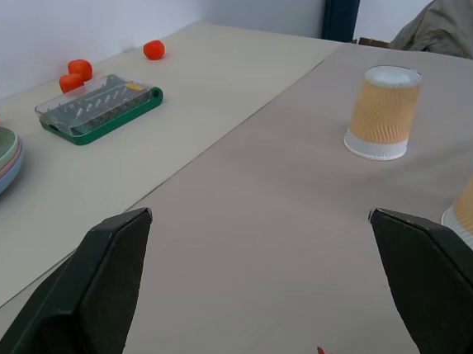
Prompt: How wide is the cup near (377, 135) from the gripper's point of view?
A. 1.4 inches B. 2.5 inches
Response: B.

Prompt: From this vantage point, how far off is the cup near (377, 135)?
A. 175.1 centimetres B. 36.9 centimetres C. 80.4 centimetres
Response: B.

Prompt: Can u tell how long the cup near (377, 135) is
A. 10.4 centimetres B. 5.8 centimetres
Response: A.

